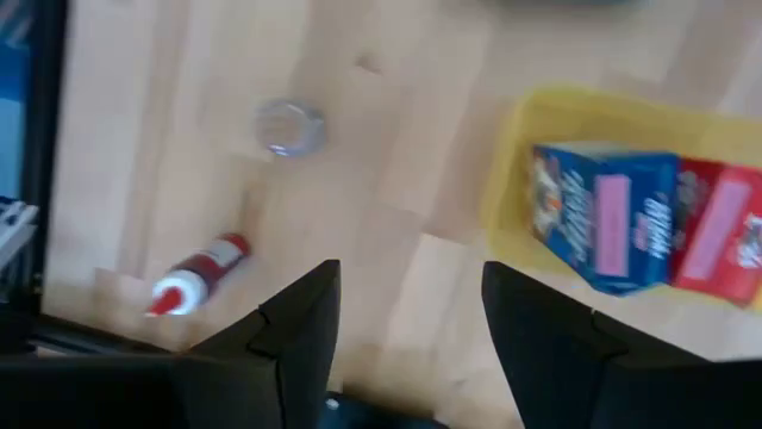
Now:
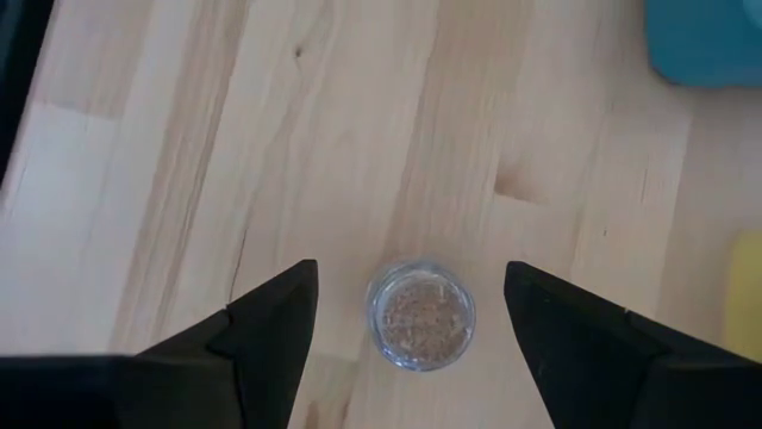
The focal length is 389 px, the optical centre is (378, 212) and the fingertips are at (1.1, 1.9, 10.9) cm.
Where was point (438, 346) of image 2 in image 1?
[286, 139]
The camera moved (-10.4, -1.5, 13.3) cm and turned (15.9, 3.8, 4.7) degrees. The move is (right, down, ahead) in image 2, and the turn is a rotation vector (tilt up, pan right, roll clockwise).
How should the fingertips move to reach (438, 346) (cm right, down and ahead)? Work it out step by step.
Match in image 1: (286, 139)
Lens distortion: small
Without the rotation = (286, 139) rotated by (-15.9, -3.8, -4.7) degrees = (258, 256)
Parallax in x = 258 − 438 = -180 px
Pixels from centre = 258 − 378 = -120 px
Depth = (focal length × move right − pixels from centre × move ahead) ÷ parallax = (389 × (-10.4) − (-120) × 13.3) ÷ (-180) = (-4045.6 − (-1596)) ÷ (-180) = -2449.6 ÷ (-180) = 13.6 cm
Right of the camera = (x − centre x) × depth ÷ focal length = (438 − 378) × 13.6 ÷ 389 = 2.1 cm
Down from the camera = (y − centre y) × depth ÷ focal length = (346 − 212) × 13.6 ÷ 389 = 4.7 cm
Offset = (right, down, depth) − fingertips = (2.1, 4.7, 13.6) − (1.1, 1.9, 10.9) = (1.0, 2.8, 2.7) cm
Between the fingers? no
